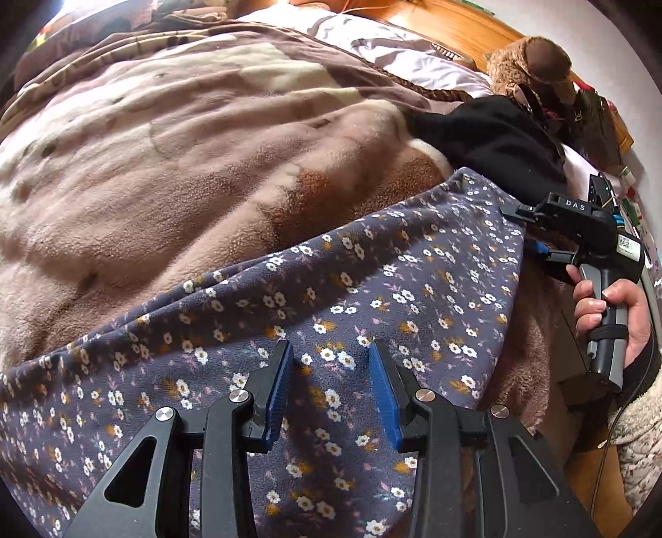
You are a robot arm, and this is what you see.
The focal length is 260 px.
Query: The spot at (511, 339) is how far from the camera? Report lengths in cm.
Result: 15.2
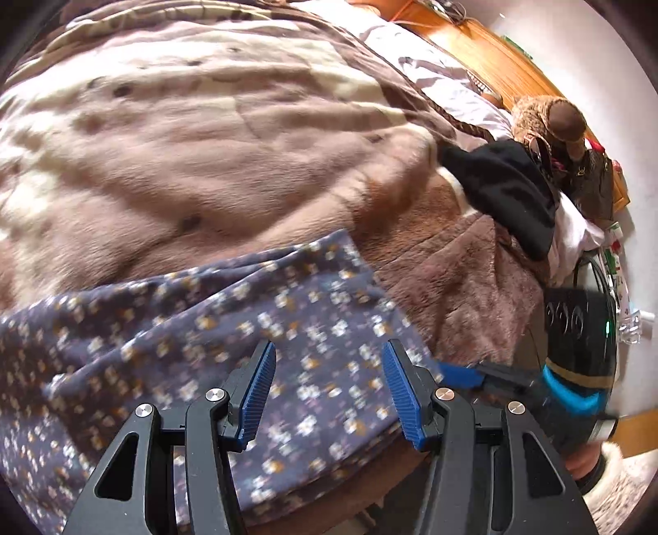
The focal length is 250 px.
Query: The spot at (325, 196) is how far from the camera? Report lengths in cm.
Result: 24.5
